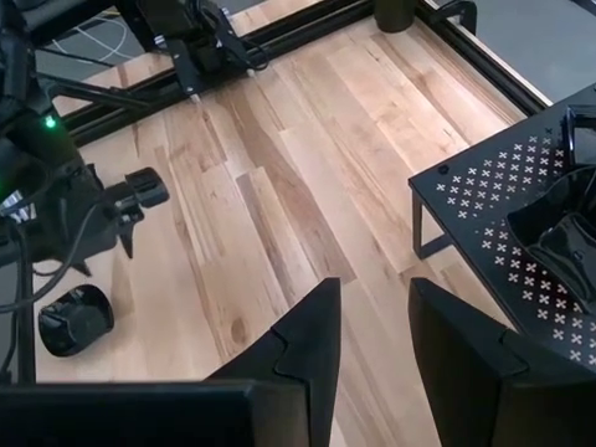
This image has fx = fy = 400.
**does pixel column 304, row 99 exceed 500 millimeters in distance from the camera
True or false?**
True

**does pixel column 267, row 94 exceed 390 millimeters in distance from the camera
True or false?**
True

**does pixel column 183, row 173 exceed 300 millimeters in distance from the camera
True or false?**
True

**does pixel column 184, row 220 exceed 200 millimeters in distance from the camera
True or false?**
True

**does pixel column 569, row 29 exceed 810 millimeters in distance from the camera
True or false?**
True

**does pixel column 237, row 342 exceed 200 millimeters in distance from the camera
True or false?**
True

